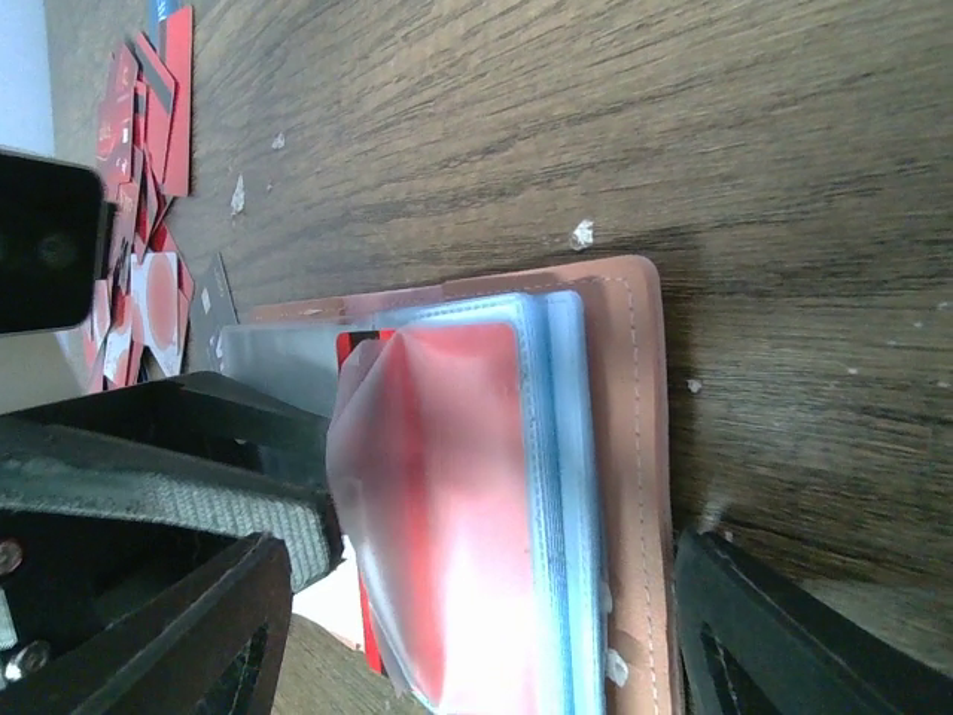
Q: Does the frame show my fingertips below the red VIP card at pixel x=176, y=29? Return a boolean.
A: true
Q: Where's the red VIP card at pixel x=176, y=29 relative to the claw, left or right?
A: left
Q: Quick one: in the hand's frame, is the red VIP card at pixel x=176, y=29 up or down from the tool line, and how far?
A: up 0.098 metres
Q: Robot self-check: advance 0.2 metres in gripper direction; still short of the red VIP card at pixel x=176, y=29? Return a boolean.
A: true
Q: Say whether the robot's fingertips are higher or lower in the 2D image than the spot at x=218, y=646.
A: higher
